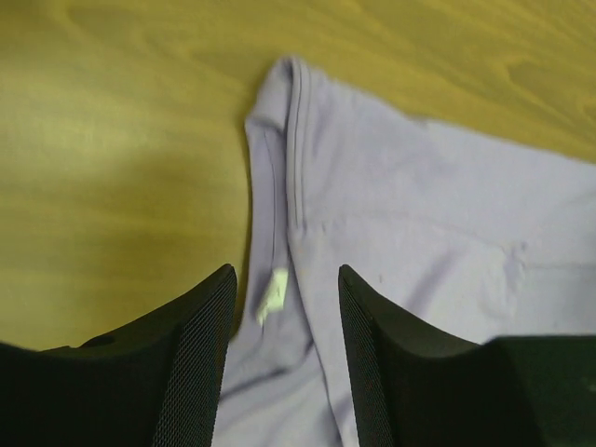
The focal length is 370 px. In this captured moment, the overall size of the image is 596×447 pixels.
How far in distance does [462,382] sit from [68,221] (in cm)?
19.6

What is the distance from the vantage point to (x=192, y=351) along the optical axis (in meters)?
0.090

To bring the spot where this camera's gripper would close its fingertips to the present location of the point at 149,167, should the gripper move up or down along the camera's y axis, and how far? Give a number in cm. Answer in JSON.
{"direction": "up", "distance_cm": 5.1}

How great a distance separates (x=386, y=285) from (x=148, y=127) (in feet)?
0.605

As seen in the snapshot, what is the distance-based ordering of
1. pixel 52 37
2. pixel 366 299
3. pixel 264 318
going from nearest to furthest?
pixel 366 299 → pixel 52 37 → pixel 264 318

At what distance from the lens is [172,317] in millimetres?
92

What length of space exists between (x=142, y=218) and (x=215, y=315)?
0.107 m

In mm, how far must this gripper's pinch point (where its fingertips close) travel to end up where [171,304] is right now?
56

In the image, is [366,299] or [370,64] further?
[370,64]

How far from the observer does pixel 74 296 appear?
0.615 ft

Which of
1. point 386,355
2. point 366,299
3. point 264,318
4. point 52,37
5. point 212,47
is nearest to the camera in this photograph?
point 386,355

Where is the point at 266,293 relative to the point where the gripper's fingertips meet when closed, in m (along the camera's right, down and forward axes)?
(-0.014, 0.022, 0.074)

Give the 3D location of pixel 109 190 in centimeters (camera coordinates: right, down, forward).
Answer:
(-9.9, -1.9, 18.8)

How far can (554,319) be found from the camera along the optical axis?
35.5cm

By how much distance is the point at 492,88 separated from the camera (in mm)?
282

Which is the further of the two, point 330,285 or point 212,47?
point 330,285

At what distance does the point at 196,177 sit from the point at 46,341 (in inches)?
4.49

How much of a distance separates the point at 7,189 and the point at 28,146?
2.2cm

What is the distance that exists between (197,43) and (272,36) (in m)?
0.043

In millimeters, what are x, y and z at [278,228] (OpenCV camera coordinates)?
(-13, 0, 224)

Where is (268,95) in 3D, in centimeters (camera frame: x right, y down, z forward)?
(-1.8, -7.6, 20.8)

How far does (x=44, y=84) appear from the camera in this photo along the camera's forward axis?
17.1cm

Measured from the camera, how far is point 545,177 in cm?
32.0

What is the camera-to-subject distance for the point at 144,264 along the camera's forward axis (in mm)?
199

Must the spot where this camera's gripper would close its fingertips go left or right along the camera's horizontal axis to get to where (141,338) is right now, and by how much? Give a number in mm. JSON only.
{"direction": "left", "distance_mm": 27}

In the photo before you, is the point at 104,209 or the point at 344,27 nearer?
the point at 104,209

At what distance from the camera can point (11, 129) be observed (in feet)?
0.552
